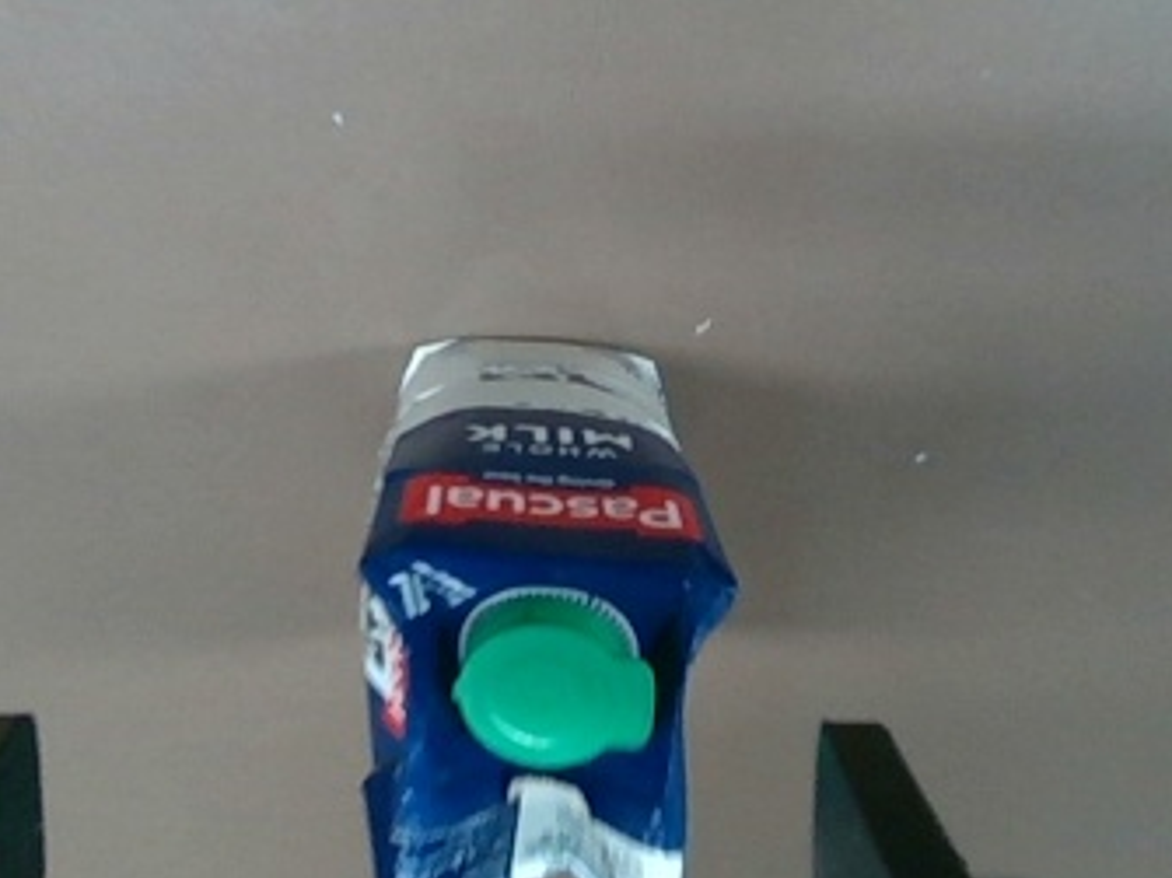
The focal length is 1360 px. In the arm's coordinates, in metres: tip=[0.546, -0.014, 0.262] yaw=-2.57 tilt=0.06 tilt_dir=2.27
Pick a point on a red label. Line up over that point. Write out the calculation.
Red label: at (442, 501)
Going straight down, the gripper lands at: (451, 572)
Offset right in the image ≈ -0.002 m
Offset up in the image ≈ 0.007 m
Image right, in the arm's axes = (cos(yaw), sin(yaw)) = (cos(-2.57), sin(-2.57)) = (-0.841, -0.541)
Image up, in the arm's axes = (-sin(yaw), cos(yaw)) = (0.541, -0.841)
Move = offset right × image right + offset up × image up = -0.002 × (-0.841, -0.541) + 0.007 × (0.541, -0.841) = (0.005, -0.005) m
Target = tip + move = (0.546, -0.014) + (0.005, -0.005) = (0.551, -0.019) m
Length of the move = √(0.005² + (-0.005)²) = 0.007 m
Lined up already (within 0.02 m)? 0.007 < 0.02, so yes
